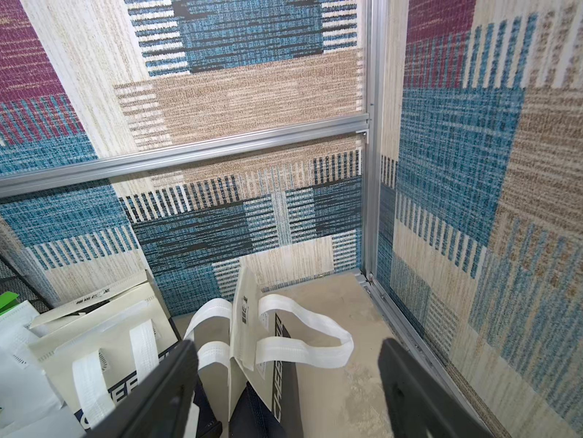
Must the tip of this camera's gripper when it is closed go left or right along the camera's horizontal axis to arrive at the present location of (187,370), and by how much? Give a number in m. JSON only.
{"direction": "left", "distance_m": 0.037}

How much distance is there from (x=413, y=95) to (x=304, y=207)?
1.043ft

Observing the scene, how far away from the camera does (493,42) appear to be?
28.0 centimetres

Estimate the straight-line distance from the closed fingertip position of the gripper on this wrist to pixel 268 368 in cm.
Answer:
22.0

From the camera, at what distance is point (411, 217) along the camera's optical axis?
50.3cm

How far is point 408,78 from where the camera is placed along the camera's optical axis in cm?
42.5

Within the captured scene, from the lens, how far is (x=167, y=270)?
61.4 cm

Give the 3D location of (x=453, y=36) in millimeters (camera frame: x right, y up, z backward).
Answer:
(215, 225, -326)

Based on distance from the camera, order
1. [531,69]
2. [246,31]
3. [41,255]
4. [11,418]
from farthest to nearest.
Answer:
1. [41,255]
2. [246,31]
3. [11,418]
4. [531,69]

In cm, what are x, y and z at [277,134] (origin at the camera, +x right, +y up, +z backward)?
(-2.7, 15.8, -49.2)

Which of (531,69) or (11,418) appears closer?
(531,69)

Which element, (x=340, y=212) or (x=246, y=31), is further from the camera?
(x=340, y=212)

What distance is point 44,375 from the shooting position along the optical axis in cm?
31.2

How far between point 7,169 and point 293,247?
0.60m

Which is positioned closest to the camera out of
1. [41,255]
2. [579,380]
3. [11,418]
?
[579,380]

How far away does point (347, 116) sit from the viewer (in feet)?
1.71

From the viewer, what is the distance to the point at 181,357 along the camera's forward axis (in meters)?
0.08

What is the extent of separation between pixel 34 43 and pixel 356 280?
77.0 centimetres

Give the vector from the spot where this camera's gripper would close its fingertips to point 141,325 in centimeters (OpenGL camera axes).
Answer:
(-18.8, -7.5, -21.1)

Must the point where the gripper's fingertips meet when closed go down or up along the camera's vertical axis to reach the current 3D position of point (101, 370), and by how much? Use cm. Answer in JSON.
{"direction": "down", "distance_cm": 10.6}

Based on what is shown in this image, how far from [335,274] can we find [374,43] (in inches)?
21.02

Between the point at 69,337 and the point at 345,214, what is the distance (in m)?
0.57

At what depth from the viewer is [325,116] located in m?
0.54

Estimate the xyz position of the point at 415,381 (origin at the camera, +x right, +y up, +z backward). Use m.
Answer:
(0.036, -0.044, -0.072)

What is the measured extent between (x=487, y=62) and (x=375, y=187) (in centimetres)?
32.5

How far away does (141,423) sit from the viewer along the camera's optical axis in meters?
0.06
